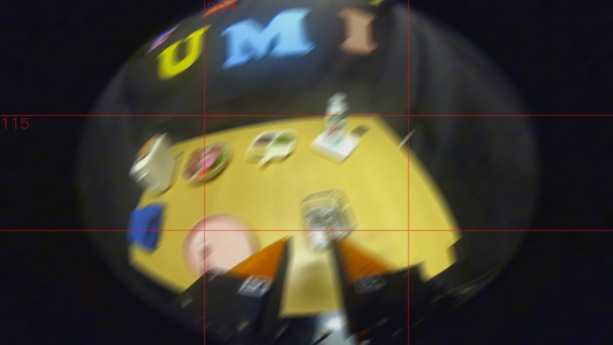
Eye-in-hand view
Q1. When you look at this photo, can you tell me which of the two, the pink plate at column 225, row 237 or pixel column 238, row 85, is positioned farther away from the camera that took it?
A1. Between pixel column 238, row 85 and the pink plate at column 225, row 237, the one that lies farther from the camera is pixel column 238, row 85.

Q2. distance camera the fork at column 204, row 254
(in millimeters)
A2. The range from the camera to the fork at column 204, row 254 is 258 millimeters.

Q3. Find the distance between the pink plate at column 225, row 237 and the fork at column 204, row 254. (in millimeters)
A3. The distance from the pink plate at column 225, row 237 to the fork at column 204, row 254 is 85 millimeters.

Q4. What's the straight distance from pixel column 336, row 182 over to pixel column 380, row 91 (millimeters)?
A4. The straight-line distance between pixel column 336, row 182 and pixel column 380, row 91 is 529 millimeters.

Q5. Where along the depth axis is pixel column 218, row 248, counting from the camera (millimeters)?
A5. The picture puts pixel column 218, row 248 at a depth of 277 millimeters.

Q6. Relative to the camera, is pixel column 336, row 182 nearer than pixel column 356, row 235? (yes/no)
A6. no

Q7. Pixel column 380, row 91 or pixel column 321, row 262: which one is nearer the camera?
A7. Out of pixel column 380, row 91 and pixel column 321, row 262, closest to the camera is pixel column 321, row 262.

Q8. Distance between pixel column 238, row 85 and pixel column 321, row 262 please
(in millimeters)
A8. Going straight from pixel column 238, row 85 to pixel column 321, row 262 covers 713 millimeters.

